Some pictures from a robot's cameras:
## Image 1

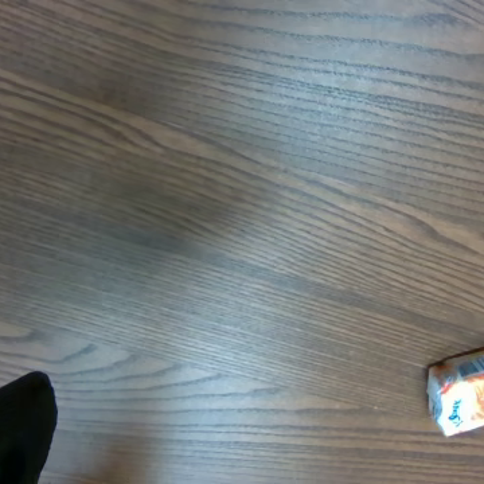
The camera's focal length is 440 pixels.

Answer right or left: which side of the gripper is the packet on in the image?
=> Right
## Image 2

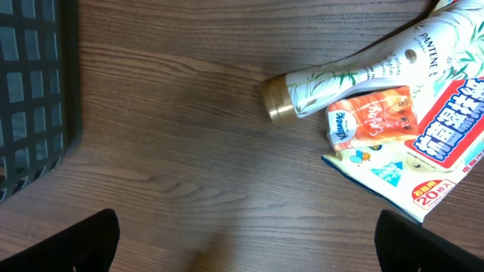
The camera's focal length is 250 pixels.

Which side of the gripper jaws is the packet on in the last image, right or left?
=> Right
